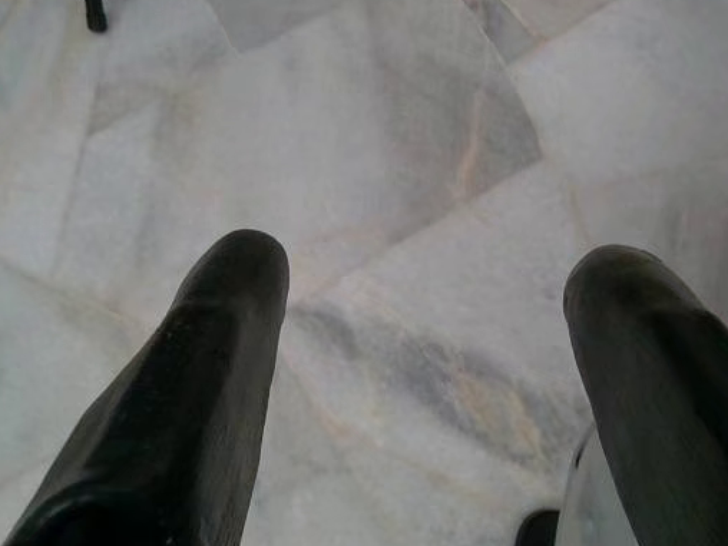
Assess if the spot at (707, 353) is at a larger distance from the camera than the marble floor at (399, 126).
No
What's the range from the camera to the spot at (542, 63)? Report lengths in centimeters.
67.3
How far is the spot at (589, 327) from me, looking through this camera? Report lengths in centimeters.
9.3
